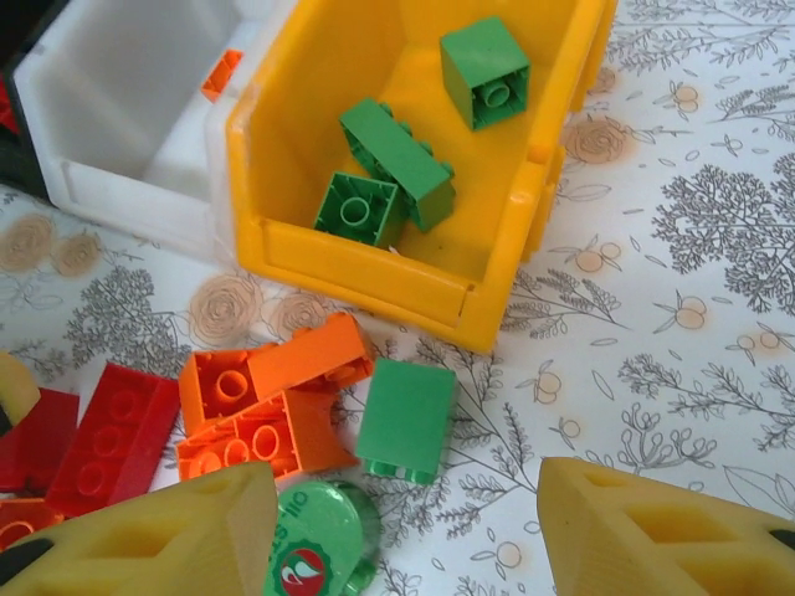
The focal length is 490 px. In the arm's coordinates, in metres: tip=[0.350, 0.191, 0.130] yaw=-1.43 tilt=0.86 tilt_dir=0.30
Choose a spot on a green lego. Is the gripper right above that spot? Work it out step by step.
Green lego: pixel (408, 420)
Where the gripper would land: (457, 494)
Offset right in the picture ≈ -0.014 m
Offset up in the picture ≈ 0.025 m
Picture right, in the arm's axes = (cos(yaw), sin(yaw)) = (cos(-1.43), sin(-1.43)) = (0.140, -0.990)
Picture up, in the arm's axes = (-sin(yaw), cos(yaw)) = (0.990, 0.140)
Move = offset right × picture right + offset up × picture up = -0.014 × (0.140, -0.990) + 0.025 × (0.990, 0.140) = (0.023, 0.017) m
New position = tip + move = (0.350, 0.191) + (0.023, 0.017) = (0.373, 0.208) m
Length of the move = √(0.023² + 0.017²) = 0.029 m
Lined up (within 0.02 m)? 0.029 ≥ 0.02, so no
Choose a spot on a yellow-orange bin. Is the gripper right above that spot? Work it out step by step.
Yellow-orange bin: pixel (373, 267)
Where the gripper would land: (457, 494)
Offset right in the picture ≈ -0.024 m
Offset up in the picture ≈ 0.084 m
Picture right, in the arm's axes = (cos(yaw), sin(yaw)) = (cos(-1.43), sin(-1.43)) = (0.140, -0.990)
Picture up, in the arm's axes = (-sin(yaw), cos(yaw)) = (0.990, 0.140)
Move = offset right × picture right + offset up × picture up = -0.024 × (0.140, -0.990) + 0.084 × (0.990, 0.140) = (0.080, 0.036) m
New position = tip + move = (0.350, 0.191) + (0.080, 0.036) = (0.430, 0.227) m
Length of the move = √(0.080² + 0.036²) = 0.088 m
Lined up (within 0.02 m)? 0.088 ≥ 0.02, so no
